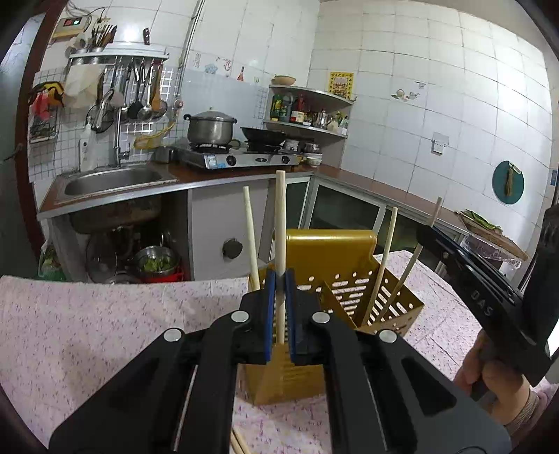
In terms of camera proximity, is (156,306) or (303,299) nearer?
(303,299)

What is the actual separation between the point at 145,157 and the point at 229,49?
959 mm

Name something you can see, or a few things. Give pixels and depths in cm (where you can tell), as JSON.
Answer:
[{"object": "upright pale chopstick", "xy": [280, 217]}, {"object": "sink", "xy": [111, 182], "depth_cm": 70.3}, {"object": "gold slotted utensil holder", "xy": [335, 279], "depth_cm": 20.9}, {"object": "pink floral tablecloth", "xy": [104, 332]}, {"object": "pot", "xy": [209, 129], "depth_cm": 96.1}]

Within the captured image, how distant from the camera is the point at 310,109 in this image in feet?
5.72

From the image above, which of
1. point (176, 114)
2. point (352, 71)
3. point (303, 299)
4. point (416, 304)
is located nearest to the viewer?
point (303, 299)

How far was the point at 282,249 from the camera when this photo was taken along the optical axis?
4.96 inches

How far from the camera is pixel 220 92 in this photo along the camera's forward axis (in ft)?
4.17

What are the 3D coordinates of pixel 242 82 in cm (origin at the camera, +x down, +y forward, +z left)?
(-105.9, 137.3, 27.4)

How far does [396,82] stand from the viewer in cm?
135.3

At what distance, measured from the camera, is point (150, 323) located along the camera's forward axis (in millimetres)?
224

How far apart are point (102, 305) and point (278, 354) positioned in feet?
0.91

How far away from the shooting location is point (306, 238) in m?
0.18

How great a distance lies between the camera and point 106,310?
213 mm

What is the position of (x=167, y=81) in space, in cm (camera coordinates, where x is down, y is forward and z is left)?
(-83.5, 94.6, 66.2)

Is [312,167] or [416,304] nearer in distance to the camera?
[416,304]

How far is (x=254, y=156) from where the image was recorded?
3.603ft

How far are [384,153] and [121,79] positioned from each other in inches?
76.75
